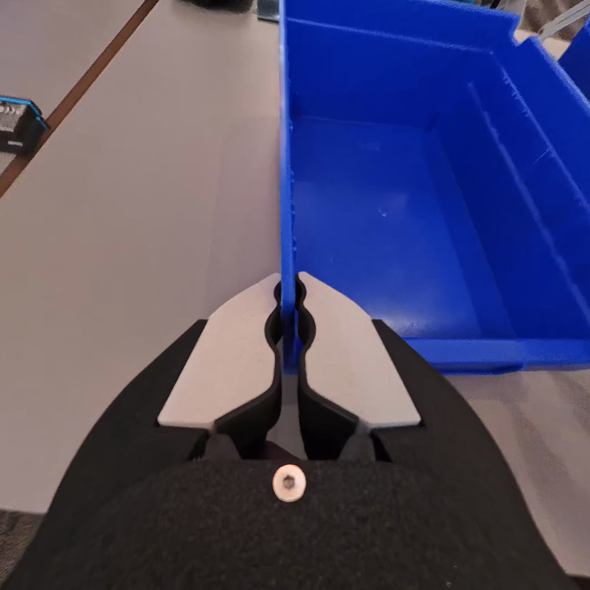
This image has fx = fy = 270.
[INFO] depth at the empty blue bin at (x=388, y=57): 25.7 cm
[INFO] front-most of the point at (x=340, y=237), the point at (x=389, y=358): the point at (x=389, y=358)
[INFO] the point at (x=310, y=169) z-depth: 26.9 cm
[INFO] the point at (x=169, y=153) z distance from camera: 25.8 cm
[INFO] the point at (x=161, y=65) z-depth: 31.2 cm
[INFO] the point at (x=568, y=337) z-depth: 18.0 cm
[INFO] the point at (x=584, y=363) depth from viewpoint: 15.3 cm
